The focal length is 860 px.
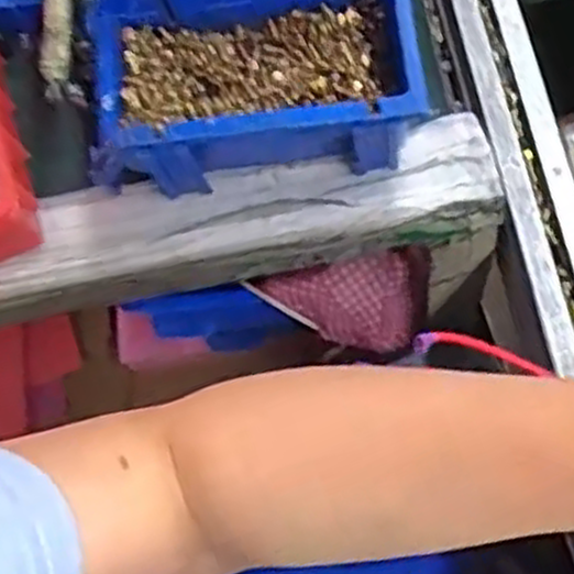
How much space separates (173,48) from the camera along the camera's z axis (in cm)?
45.9

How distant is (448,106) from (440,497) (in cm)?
25.4

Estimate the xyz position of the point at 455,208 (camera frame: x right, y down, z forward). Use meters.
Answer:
(0.087, -0.041, 0.434)

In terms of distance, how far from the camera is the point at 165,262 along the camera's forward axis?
17.65 inches

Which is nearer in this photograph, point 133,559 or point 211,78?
point 133,559

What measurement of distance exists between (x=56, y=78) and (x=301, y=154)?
0.409ft

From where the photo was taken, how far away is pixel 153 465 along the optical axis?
1.001 feet

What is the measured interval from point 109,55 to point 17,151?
6.9 centimetres

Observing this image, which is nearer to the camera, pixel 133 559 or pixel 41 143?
pixel 133 559

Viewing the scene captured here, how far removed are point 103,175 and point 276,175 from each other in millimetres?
86

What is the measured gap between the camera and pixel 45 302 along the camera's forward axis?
0.462 metres

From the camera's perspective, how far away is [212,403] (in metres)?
0.331

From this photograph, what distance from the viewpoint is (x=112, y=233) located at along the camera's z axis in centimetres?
45.6

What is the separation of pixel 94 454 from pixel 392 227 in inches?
7.86

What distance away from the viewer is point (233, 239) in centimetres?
44.6

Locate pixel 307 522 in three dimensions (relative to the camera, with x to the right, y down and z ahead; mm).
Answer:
(8, 77, 298)

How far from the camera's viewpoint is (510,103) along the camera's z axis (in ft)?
1.599

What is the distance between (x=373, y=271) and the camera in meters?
0.583

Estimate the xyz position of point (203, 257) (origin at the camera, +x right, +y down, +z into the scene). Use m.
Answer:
(-0.040, -0.016, 0.447)

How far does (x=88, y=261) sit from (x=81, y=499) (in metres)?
0.179
